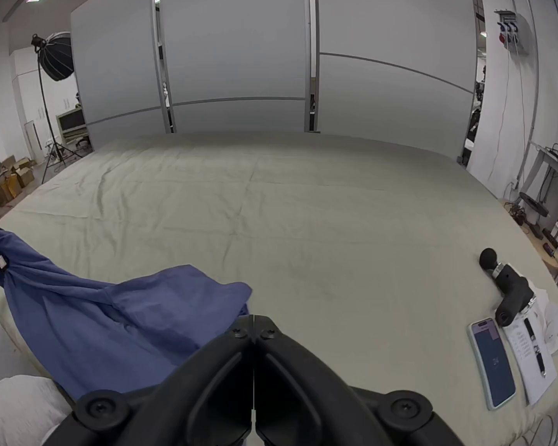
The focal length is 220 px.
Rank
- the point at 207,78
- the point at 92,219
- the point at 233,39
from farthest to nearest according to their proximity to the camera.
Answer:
the point at 207,78 → the point at 233,39 → the point at 92,219

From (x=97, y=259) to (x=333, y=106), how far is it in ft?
4.66

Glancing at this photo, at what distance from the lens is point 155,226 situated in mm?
414

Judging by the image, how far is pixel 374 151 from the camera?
0.82 metres

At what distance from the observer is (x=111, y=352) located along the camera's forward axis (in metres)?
0.20

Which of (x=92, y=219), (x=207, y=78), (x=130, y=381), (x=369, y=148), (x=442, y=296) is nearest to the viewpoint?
(x=130, y=381)

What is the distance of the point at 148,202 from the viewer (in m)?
0.49

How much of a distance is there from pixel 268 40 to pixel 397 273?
1.41 metres

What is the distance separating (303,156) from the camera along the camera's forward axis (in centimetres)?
72.4

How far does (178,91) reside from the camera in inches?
49.69

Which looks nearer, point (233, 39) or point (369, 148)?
point (369, 148)

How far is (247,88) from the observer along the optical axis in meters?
1.25

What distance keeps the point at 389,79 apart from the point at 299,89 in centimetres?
58.9

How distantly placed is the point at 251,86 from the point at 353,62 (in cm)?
66.4

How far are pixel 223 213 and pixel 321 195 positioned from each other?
9.15 inches

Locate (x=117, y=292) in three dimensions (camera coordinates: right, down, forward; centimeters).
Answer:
(-24.6, 10.8, 26.7)

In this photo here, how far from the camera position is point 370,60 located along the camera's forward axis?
1.05 metres

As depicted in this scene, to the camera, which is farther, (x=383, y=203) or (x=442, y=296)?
(x=383, y=203)

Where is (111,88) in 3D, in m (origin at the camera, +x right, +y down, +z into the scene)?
(-1.301, -1.109, 1.202)

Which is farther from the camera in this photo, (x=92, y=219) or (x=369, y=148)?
(x=369, y=148)

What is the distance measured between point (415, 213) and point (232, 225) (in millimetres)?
430

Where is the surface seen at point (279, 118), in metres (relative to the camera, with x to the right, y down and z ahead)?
(0.012, -0.688, 1.358)

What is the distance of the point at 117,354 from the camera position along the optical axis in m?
0.20
